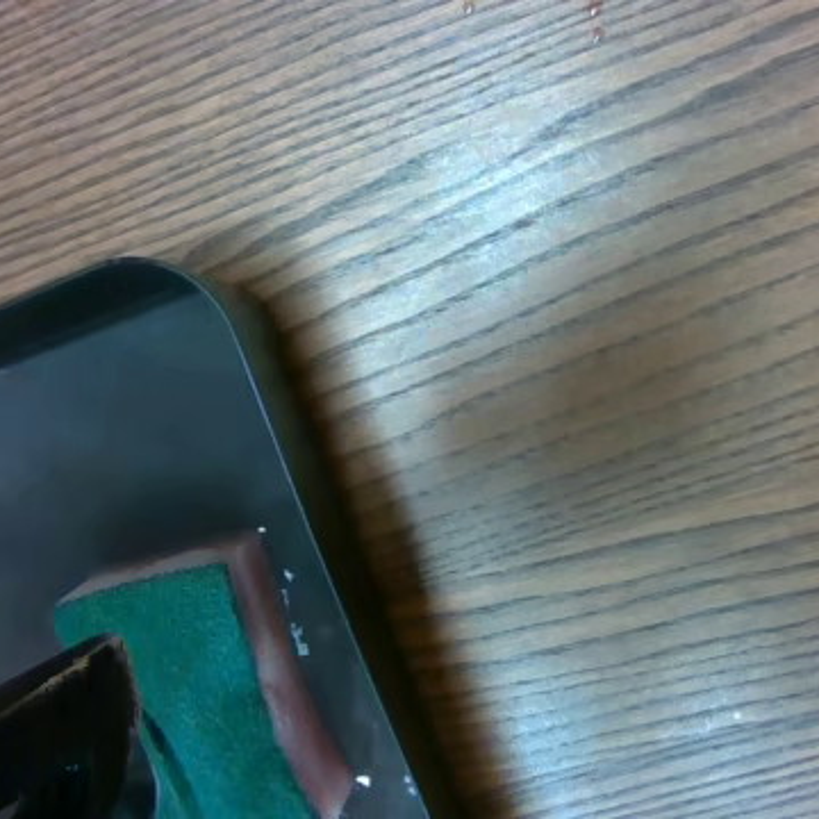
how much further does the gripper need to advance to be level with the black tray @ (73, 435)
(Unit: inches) 5.0
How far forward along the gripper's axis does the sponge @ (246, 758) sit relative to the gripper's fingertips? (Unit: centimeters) 7.6
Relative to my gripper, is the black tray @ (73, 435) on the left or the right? left
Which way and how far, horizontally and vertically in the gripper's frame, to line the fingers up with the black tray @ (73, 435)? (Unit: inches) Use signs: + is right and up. -5.0, -1.2
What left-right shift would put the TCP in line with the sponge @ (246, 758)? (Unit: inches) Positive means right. -2.7
